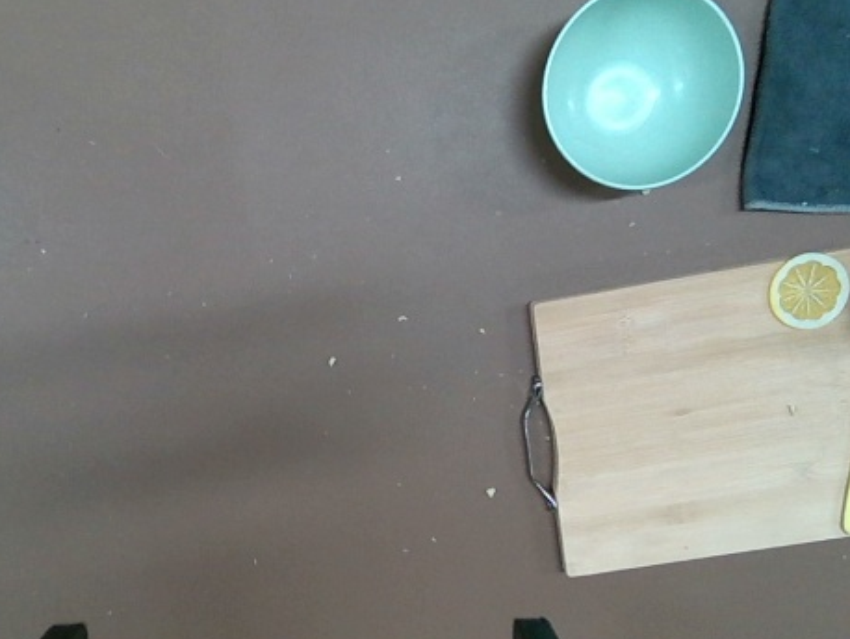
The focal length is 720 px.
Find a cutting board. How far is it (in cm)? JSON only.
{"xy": [704, 415], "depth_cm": 57.0}
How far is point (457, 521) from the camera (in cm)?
61.0
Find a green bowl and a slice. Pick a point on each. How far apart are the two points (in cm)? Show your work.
Green bowl: pixel (641, 90), depth ≈ 51.7 cm
Slice: pixel (811, 285), depth ≈ 54.1 cm
Difference in the image plane ≈ 19.7 cm
Depth difference = 54.1 - 51.7 = 2.4 cm
Distance = √(difference in the image plane² + depth difference²) = √(19.7² + 2.4²) = 19.8 cm
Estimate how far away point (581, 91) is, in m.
0.518
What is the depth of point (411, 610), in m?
0.631
